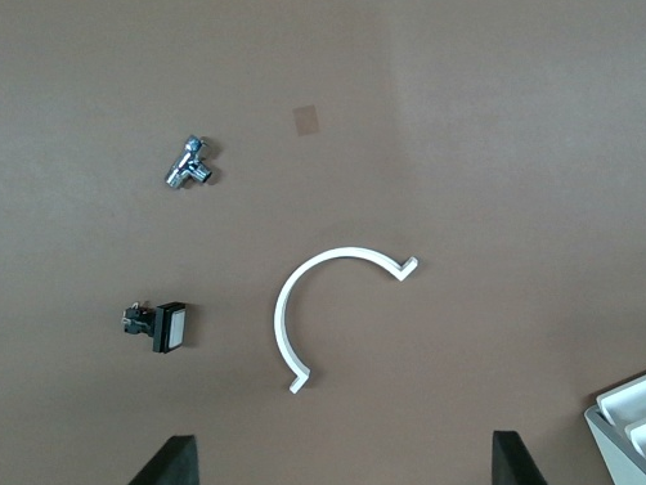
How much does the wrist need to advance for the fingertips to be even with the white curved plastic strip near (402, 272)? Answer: Approximately 375 millimeters
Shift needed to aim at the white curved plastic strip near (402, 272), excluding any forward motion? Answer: 35 millimeters to the right / 11 millimeters up
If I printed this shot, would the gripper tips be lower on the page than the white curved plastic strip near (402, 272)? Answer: Yes
